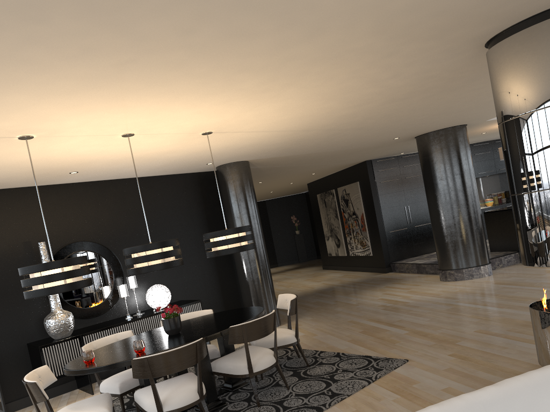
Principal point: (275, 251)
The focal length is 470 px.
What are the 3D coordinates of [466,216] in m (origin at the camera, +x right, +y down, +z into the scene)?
(3.40, -0.62, 8.43)

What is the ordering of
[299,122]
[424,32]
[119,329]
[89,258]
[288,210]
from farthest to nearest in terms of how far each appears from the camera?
[288,210] → [89,258] → [119,329] → [299,122] → [424,32]

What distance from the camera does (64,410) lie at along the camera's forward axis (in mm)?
3982

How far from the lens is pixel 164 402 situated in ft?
12.6

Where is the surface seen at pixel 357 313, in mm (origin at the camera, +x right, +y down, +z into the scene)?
(1312, 991, 7546)

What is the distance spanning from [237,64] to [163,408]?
2.68m

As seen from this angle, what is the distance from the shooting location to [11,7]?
79.3 inches

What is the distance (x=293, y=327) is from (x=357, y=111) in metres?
3.48

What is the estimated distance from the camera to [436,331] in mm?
5675

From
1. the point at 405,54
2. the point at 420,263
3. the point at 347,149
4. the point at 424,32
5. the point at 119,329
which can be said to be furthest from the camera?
the point at 420,263

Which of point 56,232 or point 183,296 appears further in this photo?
point 183,296

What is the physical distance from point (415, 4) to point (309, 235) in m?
16.4

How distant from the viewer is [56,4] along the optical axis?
206cm

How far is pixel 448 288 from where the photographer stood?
8.09 metres

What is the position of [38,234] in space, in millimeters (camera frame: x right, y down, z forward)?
(-3073, -224, 6172)

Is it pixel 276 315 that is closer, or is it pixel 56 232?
pixel 56 232

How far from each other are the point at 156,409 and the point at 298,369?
72.5 inches

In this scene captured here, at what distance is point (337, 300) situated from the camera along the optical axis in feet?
29.6

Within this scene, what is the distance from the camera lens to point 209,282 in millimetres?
7757

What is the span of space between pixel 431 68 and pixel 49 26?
326 cm

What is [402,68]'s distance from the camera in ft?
13.5

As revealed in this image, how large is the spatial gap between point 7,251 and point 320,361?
409 cm

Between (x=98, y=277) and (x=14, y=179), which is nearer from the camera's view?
(x=14, y=179)
